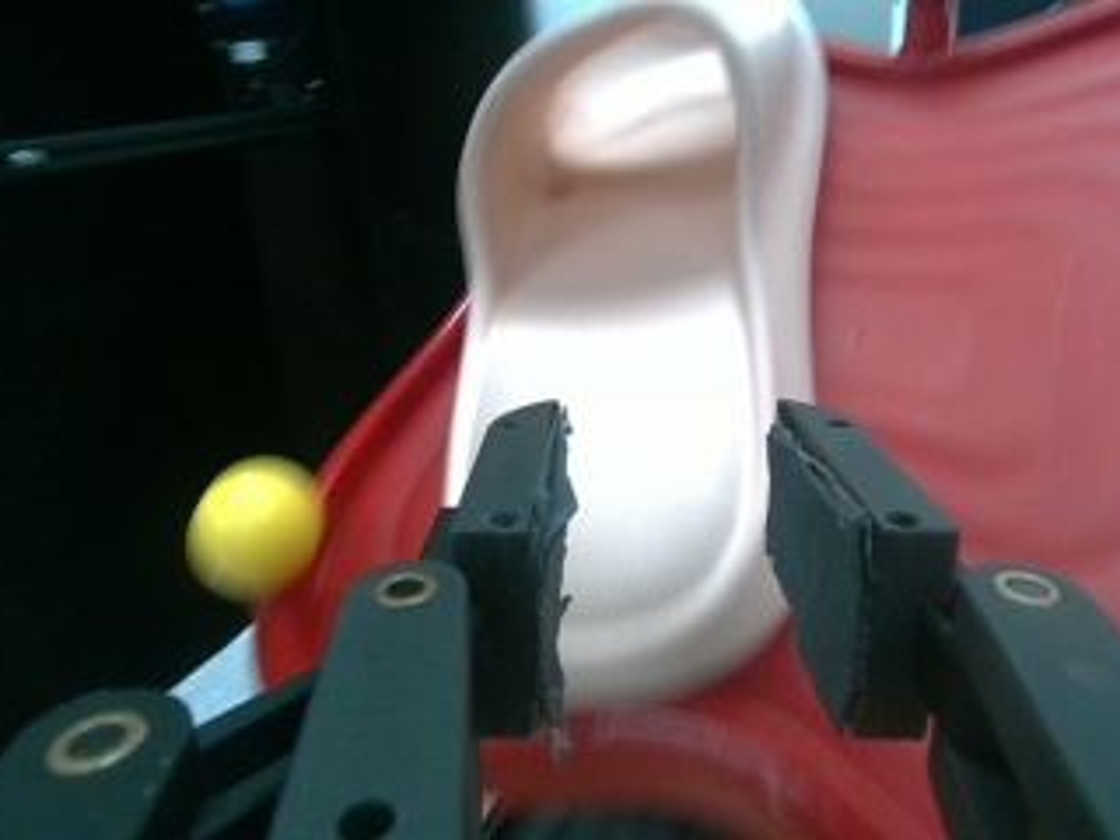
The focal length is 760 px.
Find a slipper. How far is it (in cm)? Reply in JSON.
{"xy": [645, 141], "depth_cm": 25.5}
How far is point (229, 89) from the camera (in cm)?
107.6
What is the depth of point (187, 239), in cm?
105.8
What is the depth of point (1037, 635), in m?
0.06
